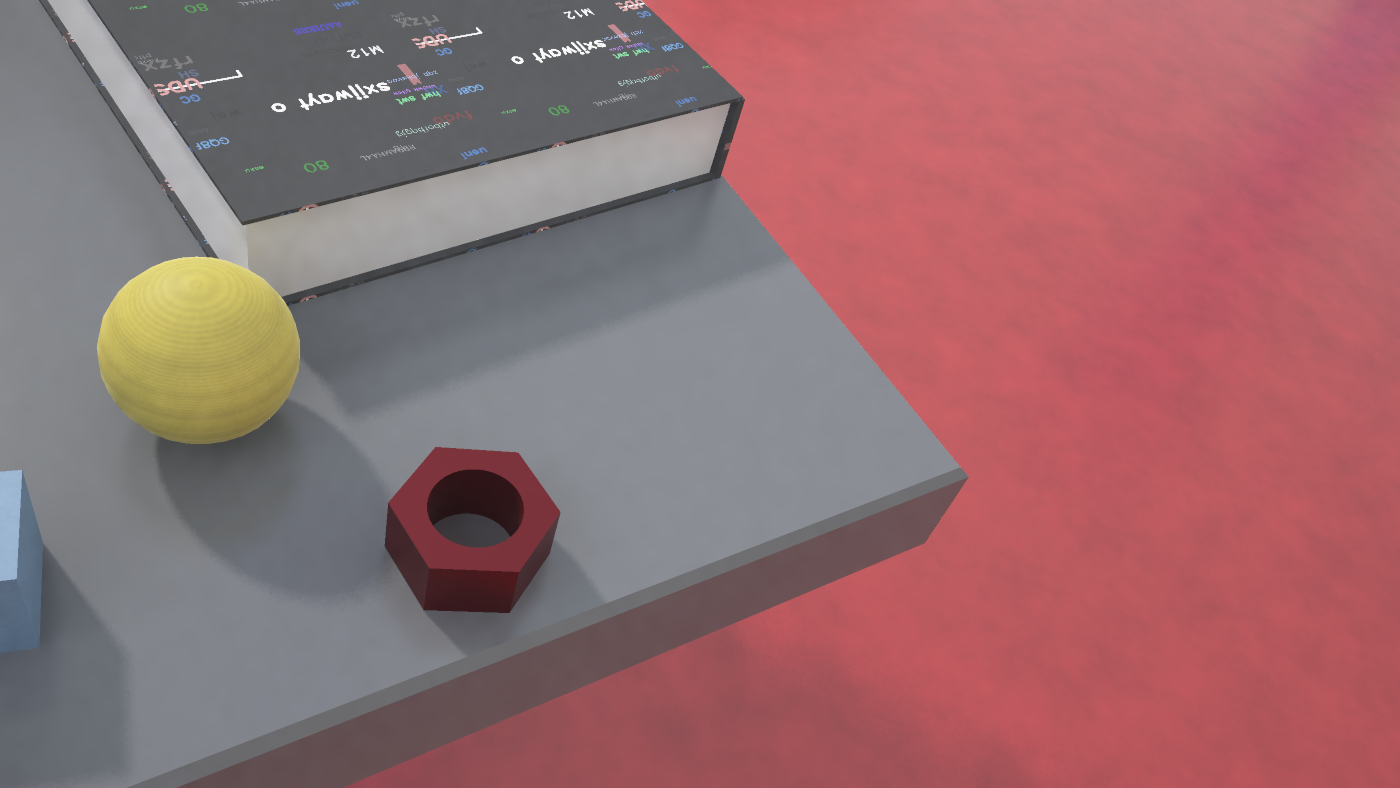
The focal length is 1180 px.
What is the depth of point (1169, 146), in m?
1.751
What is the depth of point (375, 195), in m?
0.239
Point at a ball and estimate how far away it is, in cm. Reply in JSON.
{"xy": [198, 350], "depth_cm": 19.4}
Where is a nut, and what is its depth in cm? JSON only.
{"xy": [478, 493], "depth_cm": 21.6}
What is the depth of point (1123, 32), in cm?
196.9
